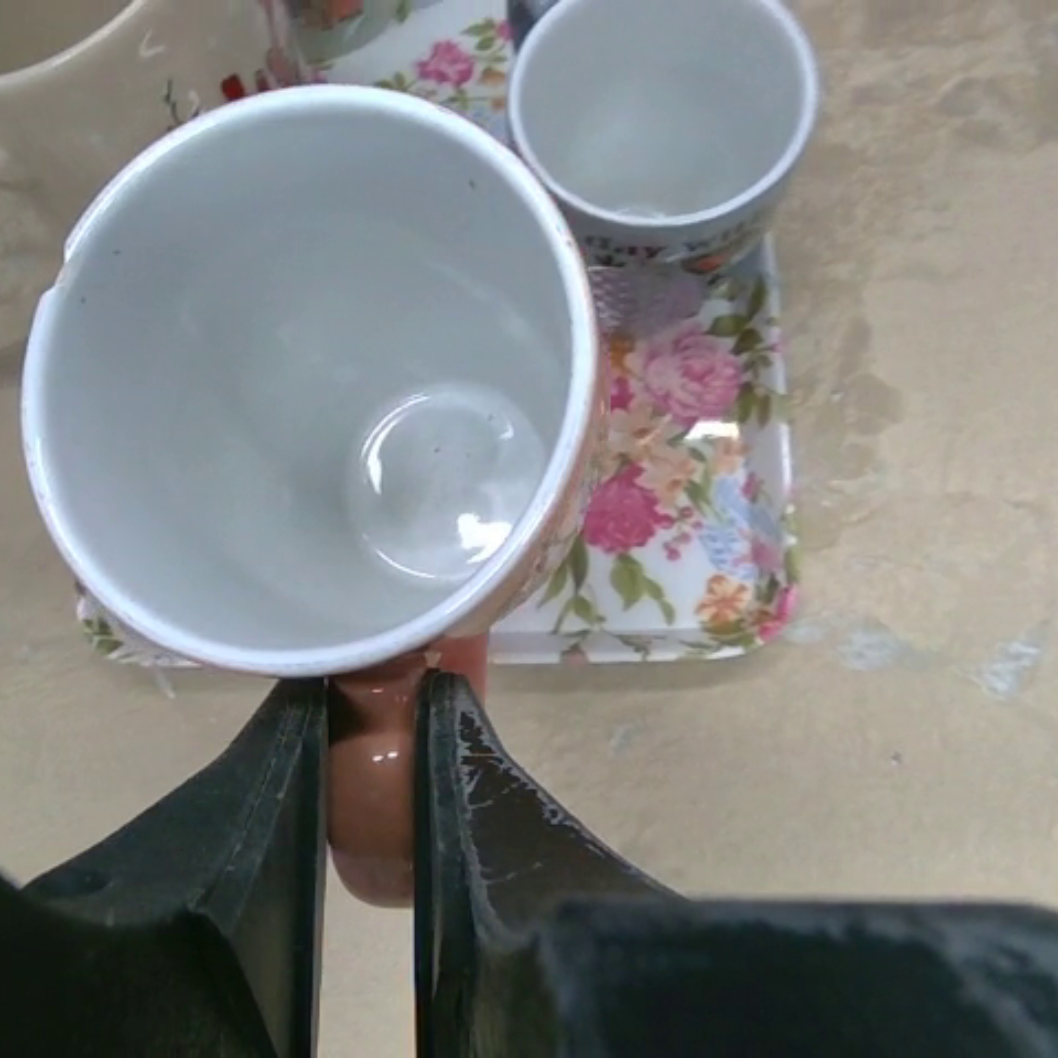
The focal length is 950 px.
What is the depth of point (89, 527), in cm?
11.8
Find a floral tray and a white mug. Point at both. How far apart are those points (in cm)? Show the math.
Floral tray: pixel (673, 583), depth ~ 27.6 cm
White mug: pixel (316, 373), depth ~ 16.2 cm
Offset in the image plane ~ 9.9 cm
Depth offset = 27.6 - 16.2 = 11.4 cm
Distance = sqrt(offset in the image plane**2 + depth offset**2) = sqrt(9.9**2 + 11.4**2) = 15.1 cm
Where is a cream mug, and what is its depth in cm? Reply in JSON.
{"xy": [49, 82], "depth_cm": 18.2}
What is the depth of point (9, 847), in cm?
29.4
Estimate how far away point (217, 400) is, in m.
0.15
